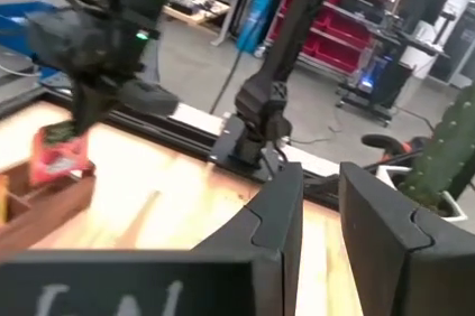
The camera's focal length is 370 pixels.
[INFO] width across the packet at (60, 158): 0.06 metres
